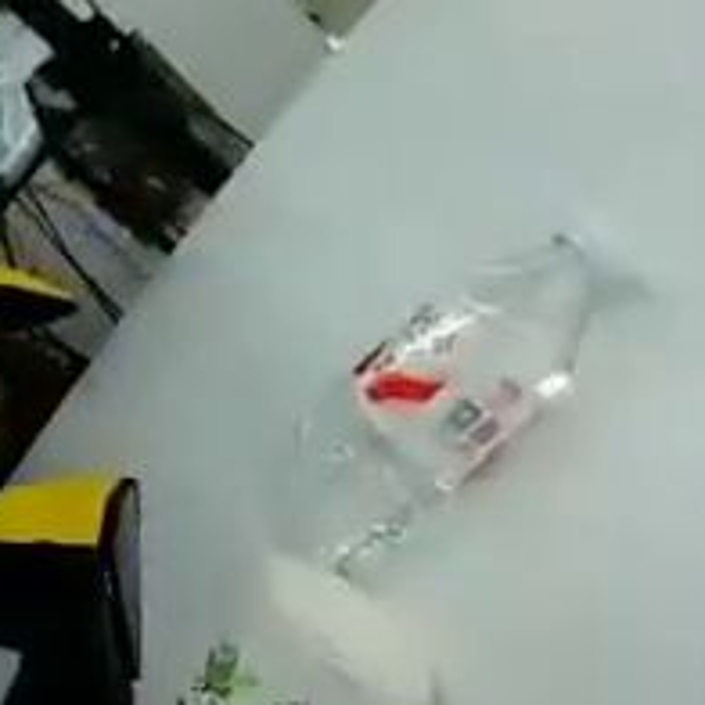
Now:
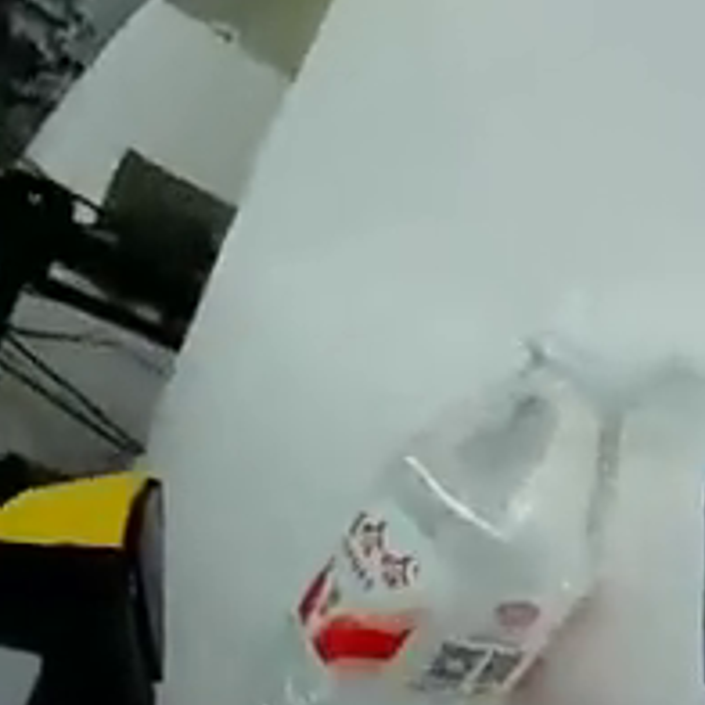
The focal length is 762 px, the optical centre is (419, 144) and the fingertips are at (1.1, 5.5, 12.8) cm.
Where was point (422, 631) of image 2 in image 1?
[451, 386]
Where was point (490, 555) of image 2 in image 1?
[510, 347]
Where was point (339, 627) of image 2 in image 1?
[390, 378]
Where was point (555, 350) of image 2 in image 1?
[579, 237]
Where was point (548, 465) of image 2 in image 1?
[549, 313]
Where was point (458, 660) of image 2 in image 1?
[468, 412]
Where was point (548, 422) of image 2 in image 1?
[562, 279]
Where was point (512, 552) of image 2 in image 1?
[523, 351]
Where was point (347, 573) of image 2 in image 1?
[402, 345]
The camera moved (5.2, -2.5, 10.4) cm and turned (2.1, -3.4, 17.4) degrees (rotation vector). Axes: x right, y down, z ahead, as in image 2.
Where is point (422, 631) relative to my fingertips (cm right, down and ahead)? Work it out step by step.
Same point in image 1: (451, 386)
Lens distortion: too large to triangulate
Depth by eye ≈ 14.4 cm
Right of the camera ≈ 0.1 cm
Down from the camera ≈ 10.9 cm
From the fingertips = (right, down, depth) - fingertips = (0.1, 10.9, 14.4) - (1.1, 5.5, 12.8) = (-1.0, 5.4, 1.6) cm
Between the fingers? no
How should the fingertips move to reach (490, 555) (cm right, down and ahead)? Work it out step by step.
Same point in image 1: (510, 347)
Lens distortion: too large to triangulate
Depth by eye ≈ 15.0 cm
Right of the camera ≈ 1.6 cm
Down from the camera ≈ 9.1 cm
From the fingertips = (right, down, depth) - fingertips = (1.6, 9.1, 15.0) - (1.1, 5.5, 12.8) = (0.5, 3.6, 2.2) cm
Between the fingers? no
